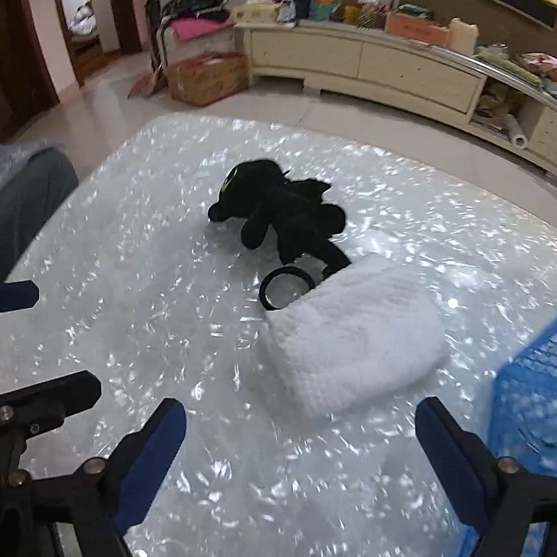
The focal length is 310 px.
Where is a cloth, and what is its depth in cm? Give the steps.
Position in the image: (365, 334)
Endpoints: (325, 281), (389, 392)
Apparent size = sqrt((389 - 325)^2 + (392 - 281)^2) = 128 px
Real size: about 8.9 cm
Distance from the camera = focal length * real size / apparent size = 310 * 8.9 / 128 = 21.6 cm
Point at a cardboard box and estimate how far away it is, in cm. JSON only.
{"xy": [199, 80], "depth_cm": 103.4}
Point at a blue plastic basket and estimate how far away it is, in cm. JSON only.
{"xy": [545, 412], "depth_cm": 13.2}
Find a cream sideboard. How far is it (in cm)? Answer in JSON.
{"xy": [435, 83], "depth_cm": 97.9}
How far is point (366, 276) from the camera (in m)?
0.218
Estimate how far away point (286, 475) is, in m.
0.189
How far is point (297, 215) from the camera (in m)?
0.236
